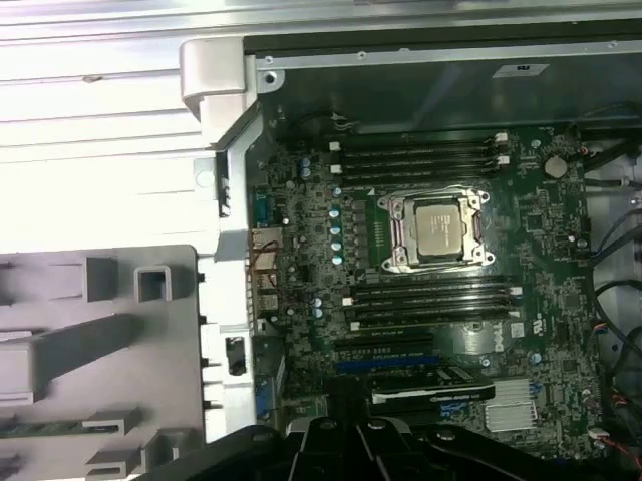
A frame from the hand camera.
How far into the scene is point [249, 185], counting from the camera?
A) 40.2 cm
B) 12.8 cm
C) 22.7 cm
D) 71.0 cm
C) 22.7 cm
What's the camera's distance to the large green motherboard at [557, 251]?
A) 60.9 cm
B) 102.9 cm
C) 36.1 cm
C) 36.1 cm
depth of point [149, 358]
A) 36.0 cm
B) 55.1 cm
A) 36.0 cm
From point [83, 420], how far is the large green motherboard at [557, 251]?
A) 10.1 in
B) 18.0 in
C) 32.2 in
B) 18.0 in
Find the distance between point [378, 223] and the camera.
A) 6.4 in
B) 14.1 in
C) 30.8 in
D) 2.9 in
B) 14.1 in
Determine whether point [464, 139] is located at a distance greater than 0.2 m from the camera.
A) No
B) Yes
B) Yes
